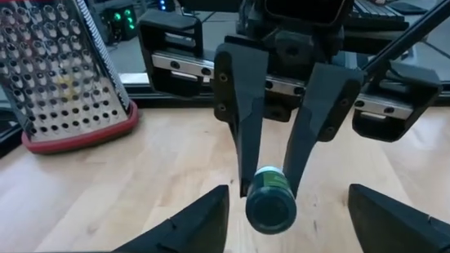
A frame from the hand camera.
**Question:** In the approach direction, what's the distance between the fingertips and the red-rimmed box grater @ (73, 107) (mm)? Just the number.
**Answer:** 253

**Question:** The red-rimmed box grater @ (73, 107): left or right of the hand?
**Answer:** left

